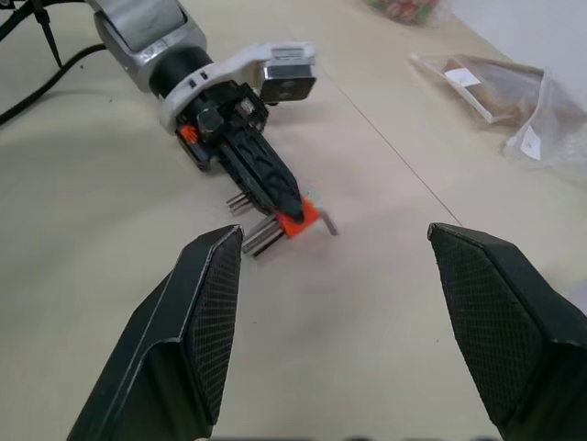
Input: Compute the depth of the hex key holder at (293, 231) in camera coordinates.
Output: ~25.0 cm.
Input: Check which of the point at (228, 317) and the point at (536, 324) is farther from the camera.
Output: The point at (228, 317).
Input: The point at (206, 288) vs the point at (275, 49), which is nearer the lens?
Output: The point at (206, 288).
Input: Estimate the distance between the camera and the point at (179, 111).
Output: ~24.0 cm.
